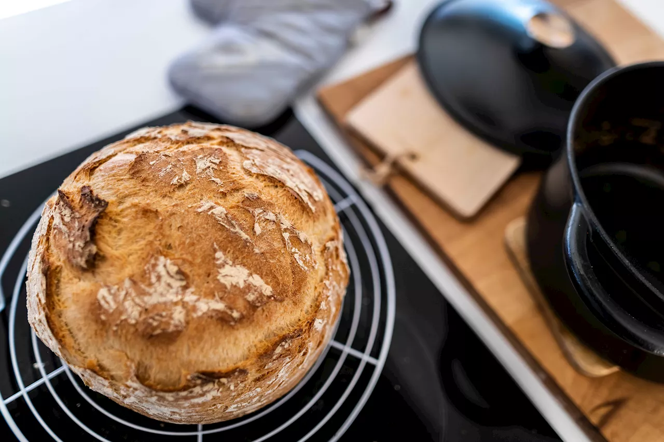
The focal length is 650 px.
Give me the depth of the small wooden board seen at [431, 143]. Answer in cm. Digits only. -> 63.3
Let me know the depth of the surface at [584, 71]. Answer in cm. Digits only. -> 61.3
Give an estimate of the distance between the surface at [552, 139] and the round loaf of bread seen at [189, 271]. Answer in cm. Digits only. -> 36.9
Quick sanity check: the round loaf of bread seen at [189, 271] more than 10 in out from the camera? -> yep
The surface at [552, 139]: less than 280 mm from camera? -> nope
